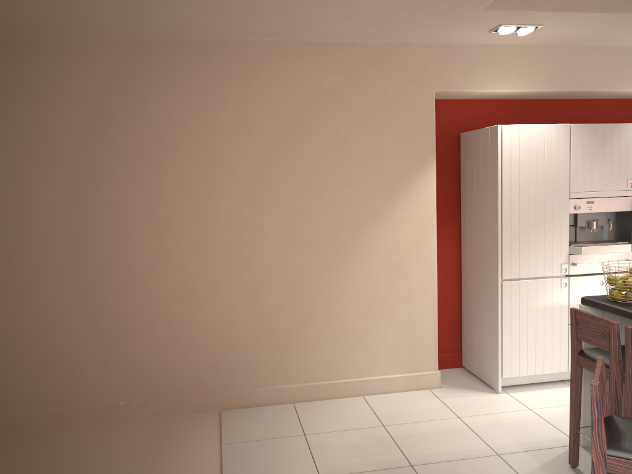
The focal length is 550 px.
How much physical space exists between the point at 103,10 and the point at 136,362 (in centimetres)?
263

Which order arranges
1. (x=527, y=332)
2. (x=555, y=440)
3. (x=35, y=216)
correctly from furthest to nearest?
(x=527, y=332), (x=35, y=216), (x=555, y=440)

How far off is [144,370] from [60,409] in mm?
696

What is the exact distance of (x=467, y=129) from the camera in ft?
17.0

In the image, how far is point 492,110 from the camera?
5.22 m

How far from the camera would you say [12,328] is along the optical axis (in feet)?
13.8

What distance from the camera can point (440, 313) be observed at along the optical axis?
530cm

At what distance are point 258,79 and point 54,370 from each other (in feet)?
9.22

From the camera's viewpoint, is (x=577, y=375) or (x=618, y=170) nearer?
(x=577, y=375)

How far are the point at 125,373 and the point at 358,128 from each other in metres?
2.75

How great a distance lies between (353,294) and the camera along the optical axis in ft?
15.4

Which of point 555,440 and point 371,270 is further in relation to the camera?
point 371,270

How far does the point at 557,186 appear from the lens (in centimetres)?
460

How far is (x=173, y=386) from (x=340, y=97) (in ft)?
8.97

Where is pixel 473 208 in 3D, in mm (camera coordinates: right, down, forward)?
(1429, -232, 4978)

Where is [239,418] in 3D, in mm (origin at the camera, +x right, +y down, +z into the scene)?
(-610, 1469, 4347)

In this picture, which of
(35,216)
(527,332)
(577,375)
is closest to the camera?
(577,375)

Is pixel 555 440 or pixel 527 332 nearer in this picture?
pixel 555 440

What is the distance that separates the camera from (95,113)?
419 cm

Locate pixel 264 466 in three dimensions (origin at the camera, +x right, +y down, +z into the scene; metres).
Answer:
(-0.34, 1.53, 3.60)

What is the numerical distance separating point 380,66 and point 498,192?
144cm

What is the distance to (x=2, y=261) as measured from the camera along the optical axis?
416 cm

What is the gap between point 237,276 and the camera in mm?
4488
